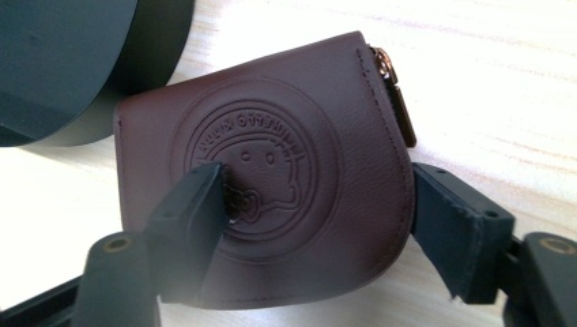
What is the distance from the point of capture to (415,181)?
9.3 centimetres

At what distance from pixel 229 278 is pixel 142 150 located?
0.056 meters

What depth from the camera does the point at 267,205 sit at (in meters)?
0.099

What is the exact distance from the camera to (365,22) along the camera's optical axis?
11.5 cm

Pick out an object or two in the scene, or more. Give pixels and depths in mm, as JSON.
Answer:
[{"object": "purse", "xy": [293, 136], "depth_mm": 96}]

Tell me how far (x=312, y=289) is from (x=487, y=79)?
0.097m

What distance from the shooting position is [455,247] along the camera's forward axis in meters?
0.069

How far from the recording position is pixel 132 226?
0.111m

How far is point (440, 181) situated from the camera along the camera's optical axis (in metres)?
0.077

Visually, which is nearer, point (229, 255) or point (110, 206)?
point (229, 255)

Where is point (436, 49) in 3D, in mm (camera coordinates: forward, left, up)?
(110, -55, 42)

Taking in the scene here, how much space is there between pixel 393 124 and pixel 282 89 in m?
0.037

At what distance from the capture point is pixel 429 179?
0.083 meters

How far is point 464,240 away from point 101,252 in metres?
0.077

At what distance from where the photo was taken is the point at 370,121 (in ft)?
0.302

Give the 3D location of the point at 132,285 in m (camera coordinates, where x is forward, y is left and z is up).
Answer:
(0.051, 0.027, -0.021)

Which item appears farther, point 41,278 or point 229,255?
point 41,278

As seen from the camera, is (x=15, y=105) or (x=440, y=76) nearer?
(x=440, y=76)
